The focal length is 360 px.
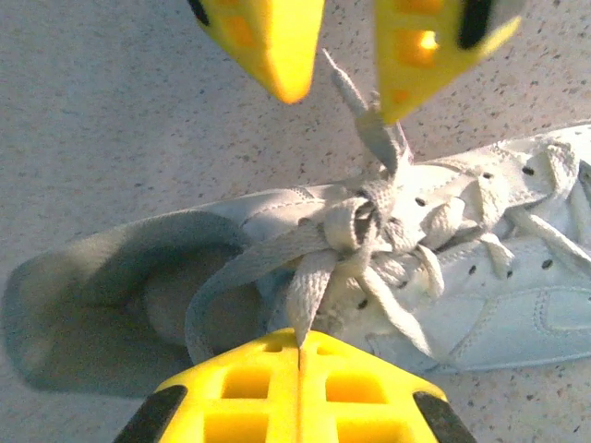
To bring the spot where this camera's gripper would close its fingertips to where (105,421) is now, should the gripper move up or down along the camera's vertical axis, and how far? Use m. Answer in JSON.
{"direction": "down", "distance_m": 0.098}

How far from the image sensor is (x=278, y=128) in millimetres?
229

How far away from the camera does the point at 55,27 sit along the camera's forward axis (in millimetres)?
306

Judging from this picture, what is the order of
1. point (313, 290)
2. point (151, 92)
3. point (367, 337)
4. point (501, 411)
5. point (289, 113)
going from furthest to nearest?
1. point (151, 92)
2. point (289, 113)
3. point (501, 411)
4. point (367, 337)
5. point (313, 290)

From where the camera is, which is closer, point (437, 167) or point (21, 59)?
point (437, 167)

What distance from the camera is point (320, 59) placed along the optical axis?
227 millimetres

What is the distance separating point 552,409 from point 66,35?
419mm

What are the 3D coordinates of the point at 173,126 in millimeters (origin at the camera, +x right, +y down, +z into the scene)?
(-87, -67, 254)

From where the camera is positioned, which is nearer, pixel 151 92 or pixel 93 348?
pixel 93 348

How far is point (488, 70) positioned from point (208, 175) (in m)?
0.178

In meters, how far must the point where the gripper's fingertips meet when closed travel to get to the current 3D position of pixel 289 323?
0.014

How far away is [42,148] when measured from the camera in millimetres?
290

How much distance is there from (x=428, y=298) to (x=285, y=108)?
158 mm

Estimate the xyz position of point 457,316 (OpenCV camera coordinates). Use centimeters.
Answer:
(5.6, 3.3, 12.3)

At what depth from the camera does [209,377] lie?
0.222ft

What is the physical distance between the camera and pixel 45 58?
304mm

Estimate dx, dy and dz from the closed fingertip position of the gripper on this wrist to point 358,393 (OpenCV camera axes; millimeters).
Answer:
(12, 1, -20)

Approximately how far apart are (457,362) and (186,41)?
26.5 centimetres

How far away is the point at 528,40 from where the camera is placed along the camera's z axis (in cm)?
19.2

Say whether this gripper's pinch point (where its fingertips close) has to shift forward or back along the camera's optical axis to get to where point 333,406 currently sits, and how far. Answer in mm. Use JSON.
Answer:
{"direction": "back", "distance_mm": 34}

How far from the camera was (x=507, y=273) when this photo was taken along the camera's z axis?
11.9 cm

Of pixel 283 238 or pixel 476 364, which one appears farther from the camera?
pixel 476 364

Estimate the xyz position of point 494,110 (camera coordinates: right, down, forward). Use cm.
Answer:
(10.7, -6.0, 19.2)

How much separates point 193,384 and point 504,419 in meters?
0.172

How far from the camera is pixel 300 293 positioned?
0.279ft

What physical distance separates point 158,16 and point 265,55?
21.8 cm

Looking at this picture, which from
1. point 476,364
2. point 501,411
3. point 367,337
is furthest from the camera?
point 501,411
